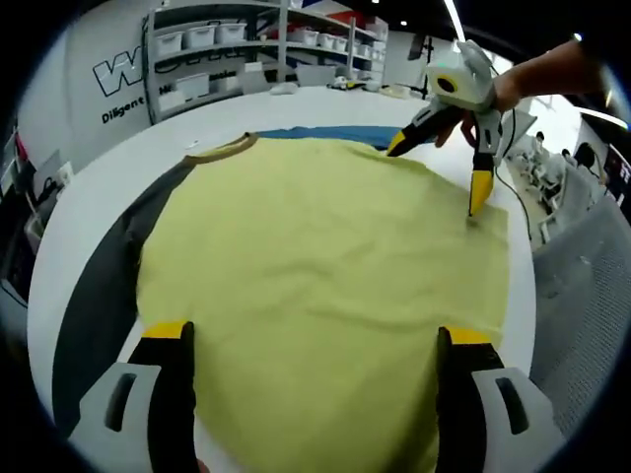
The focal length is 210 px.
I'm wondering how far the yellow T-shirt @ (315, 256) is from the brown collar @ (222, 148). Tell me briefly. About 26.1 centimeters, straight-line.
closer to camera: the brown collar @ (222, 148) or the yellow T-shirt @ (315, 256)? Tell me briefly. The yellow T-shirt, it seems.
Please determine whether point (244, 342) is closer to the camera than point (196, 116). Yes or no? Yes
